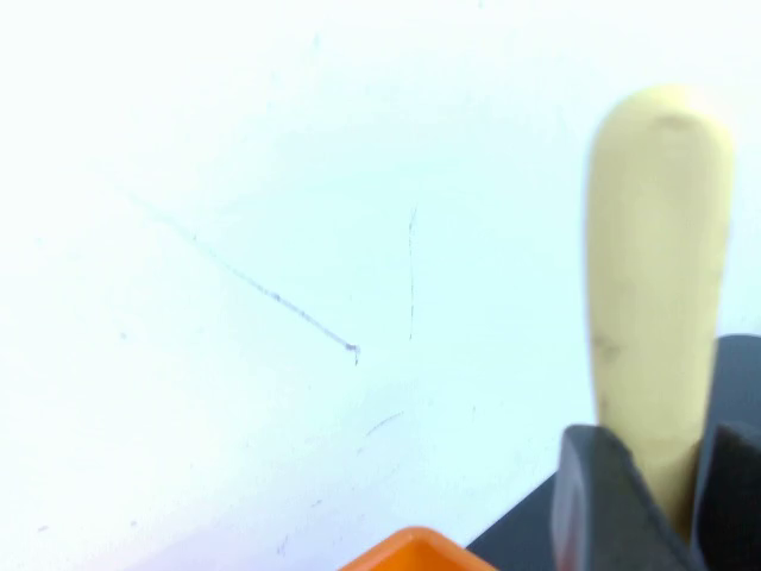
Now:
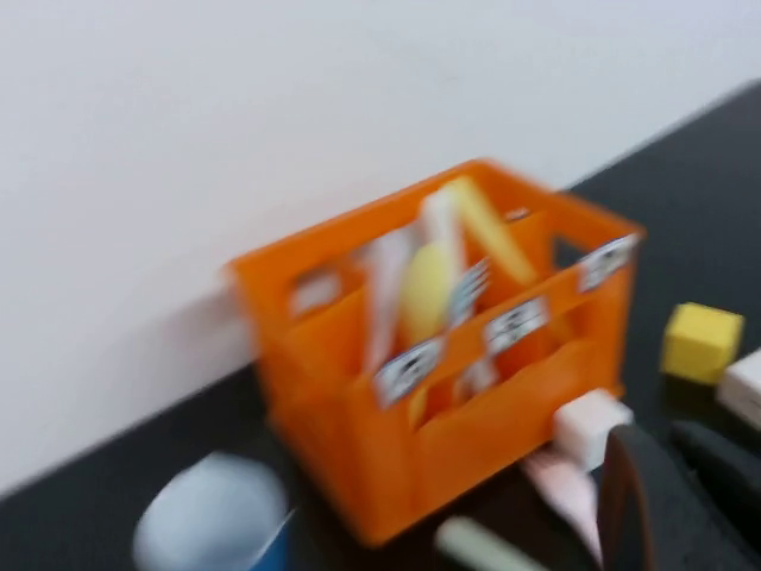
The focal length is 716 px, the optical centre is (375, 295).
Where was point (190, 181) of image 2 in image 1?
out of view
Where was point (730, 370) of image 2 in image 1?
out of view
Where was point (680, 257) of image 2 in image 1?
out of view
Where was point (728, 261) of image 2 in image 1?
out of view
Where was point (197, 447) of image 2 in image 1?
out of view
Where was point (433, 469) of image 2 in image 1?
out of view
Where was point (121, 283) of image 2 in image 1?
out of view
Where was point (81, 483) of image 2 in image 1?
out of view
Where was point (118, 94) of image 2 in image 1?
out of view
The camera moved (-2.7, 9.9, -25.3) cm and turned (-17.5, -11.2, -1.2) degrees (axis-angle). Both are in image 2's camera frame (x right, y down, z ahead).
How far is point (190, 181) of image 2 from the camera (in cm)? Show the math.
In image 1: out of view, so can't triangulate
Estimated depth ≈ 47.4 cm
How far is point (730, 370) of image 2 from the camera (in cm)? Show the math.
In image 1: out of view, so can't triangulate
Estimated depth ≈ 50.2 cm
